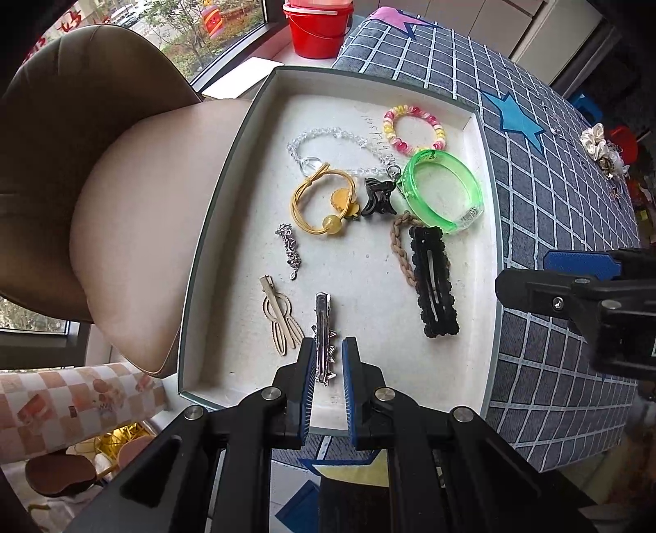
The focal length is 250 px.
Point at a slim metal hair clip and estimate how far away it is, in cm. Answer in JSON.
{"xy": [324, 333], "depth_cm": 16.7}
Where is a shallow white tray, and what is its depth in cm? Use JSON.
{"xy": [228, 358], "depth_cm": 16.7}
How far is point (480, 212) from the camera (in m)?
0.182
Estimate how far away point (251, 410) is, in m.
0.069
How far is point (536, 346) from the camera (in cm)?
18.2
